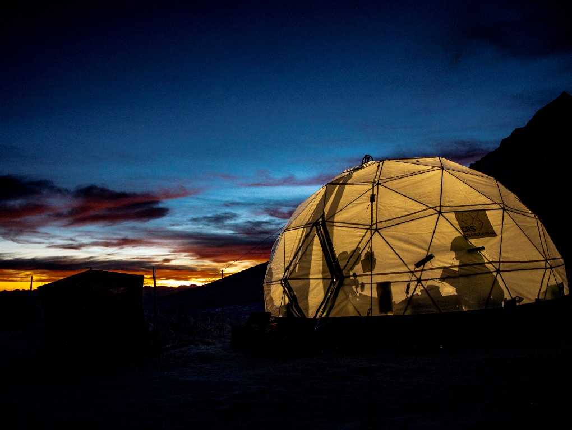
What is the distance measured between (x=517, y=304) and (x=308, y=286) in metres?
6.72

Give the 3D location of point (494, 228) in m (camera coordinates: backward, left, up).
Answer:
(-12.68, -7.00, -0.44)

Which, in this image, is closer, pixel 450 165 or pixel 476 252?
pixel 476 252

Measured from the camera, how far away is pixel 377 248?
12.7m

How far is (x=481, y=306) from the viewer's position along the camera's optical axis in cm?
1127

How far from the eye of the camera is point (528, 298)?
11984mm

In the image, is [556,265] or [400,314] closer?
[400,314]

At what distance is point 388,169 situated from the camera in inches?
582

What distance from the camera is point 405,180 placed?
1398 centimetres

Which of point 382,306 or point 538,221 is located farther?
point 538,221

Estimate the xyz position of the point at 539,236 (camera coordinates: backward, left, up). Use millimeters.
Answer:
(-13820, -9289, -790)

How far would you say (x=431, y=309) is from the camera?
1138 cm

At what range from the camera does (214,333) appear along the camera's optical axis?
2009 centimetres

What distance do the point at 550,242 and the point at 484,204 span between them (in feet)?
12.1

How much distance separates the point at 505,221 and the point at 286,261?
26.5 ft

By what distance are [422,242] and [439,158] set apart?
472cm

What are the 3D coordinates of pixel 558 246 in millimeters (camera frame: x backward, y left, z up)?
(-28062, -20279, -2355)

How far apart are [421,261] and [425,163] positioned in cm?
464

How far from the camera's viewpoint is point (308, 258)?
46.9ft

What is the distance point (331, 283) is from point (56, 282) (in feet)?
30.5

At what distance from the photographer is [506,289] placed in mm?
11703
